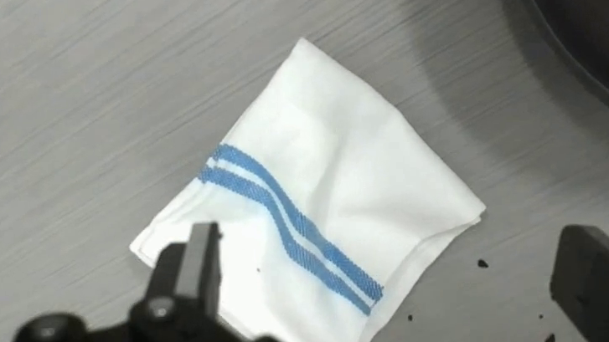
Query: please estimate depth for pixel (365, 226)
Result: 353 mm
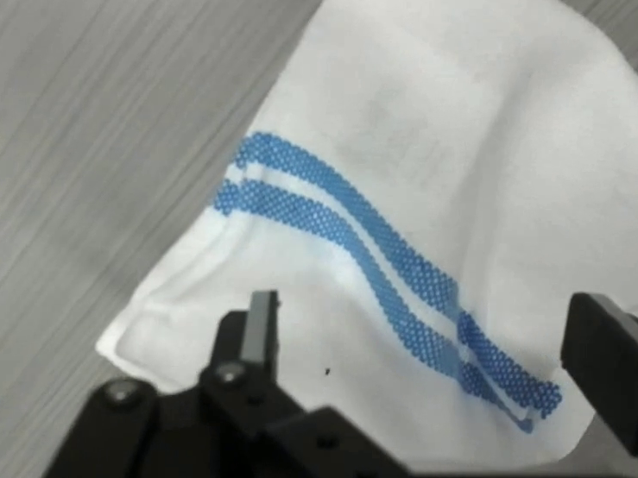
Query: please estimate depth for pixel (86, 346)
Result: 228 mm
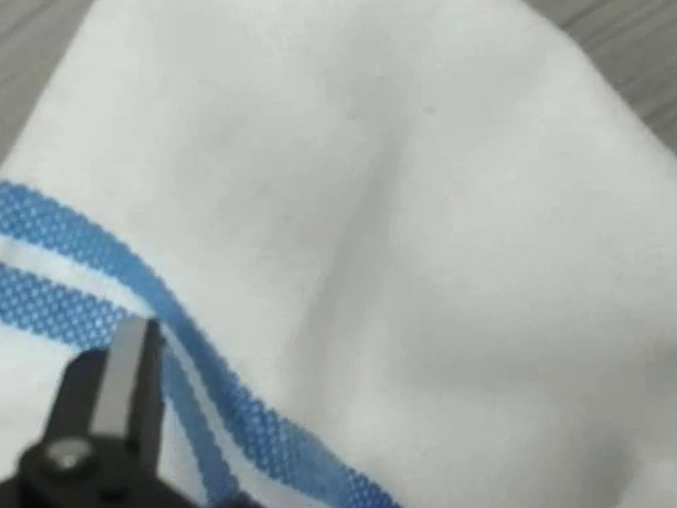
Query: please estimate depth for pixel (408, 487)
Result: 178 mm
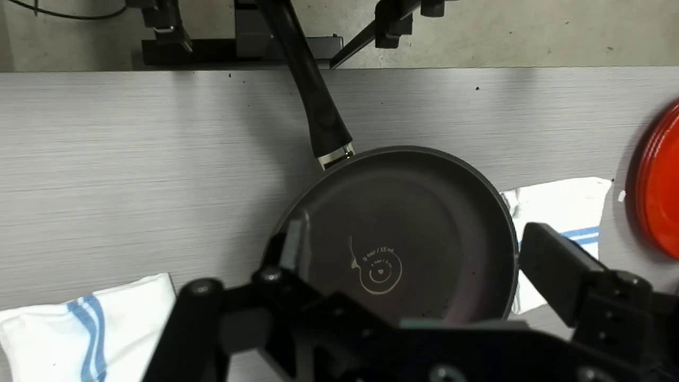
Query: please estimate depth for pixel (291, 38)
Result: 321 mm
